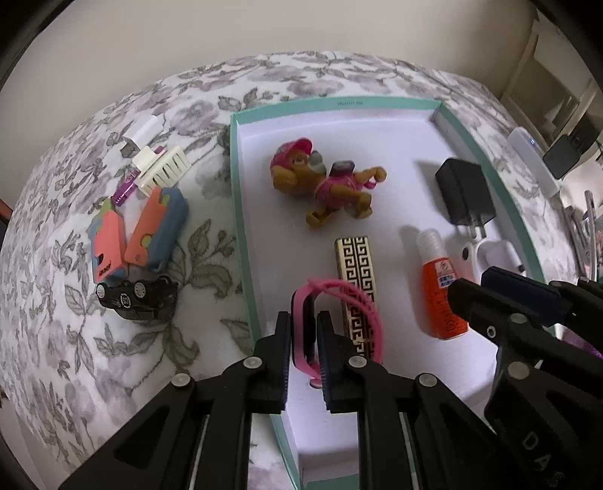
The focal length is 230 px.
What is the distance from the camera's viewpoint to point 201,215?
174mm

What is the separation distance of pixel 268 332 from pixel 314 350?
34mm

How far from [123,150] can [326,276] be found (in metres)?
0.31

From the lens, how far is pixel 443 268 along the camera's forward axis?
0.419ft

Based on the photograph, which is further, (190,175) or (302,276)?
(190,175)

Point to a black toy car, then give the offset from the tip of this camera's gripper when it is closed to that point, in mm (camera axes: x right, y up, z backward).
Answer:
(140,296), offset (-102, 11, 10)

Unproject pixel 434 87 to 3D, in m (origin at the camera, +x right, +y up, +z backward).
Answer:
(0.212, 0.272, -0.245)

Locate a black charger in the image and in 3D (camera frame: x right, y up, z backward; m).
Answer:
[464,192], at (0.125, 0.050, -0.139)

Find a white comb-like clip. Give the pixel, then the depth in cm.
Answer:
(162, 170), 16.5 cm

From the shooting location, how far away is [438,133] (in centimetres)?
19.9

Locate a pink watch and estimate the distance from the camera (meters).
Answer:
(351, 302), 0.119 meters

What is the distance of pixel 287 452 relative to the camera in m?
0.09

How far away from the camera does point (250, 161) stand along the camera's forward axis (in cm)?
18.6

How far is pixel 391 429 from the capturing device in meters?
0.05

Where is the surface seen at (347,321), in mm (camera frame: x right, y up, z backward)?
(27, -35, -125)

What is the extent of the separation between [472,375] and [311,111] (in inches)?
10.42

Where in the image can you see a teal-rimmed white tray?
(241, 226)

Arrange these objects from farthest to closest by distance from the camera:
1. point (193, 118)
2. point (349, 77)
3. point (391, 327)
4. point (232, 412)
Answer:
point (349, 77) → point (193, 118) → point (391, 327) → point (232, 412)

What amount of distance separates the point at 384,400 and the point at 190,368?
0.430 feet

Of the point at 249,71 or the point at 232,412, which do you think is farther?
the point at 249,71

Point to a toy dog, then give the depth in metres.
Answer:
[324, 181], 0.145 metres

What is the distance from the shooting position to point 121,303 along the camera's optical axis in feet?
0.40

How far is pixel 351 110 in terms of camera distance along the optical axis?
0.633 ft
